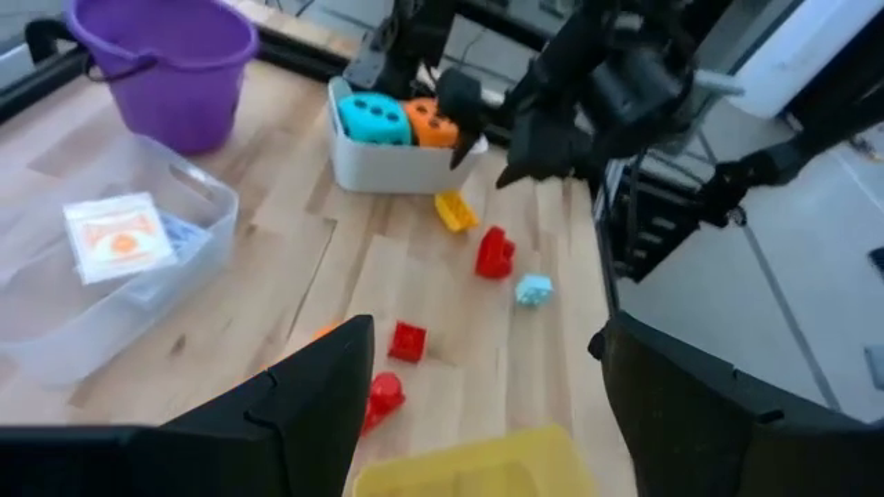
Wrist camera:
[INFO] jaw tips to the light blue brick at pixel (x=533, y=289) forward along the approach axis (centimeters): 38.2
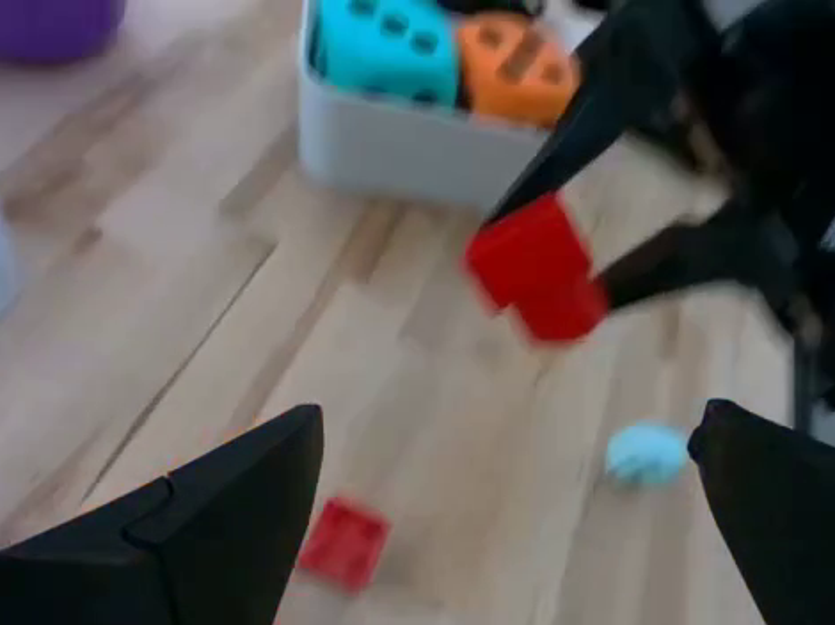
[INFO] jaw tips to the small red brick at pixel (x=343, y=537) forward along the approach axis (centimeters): 11.1
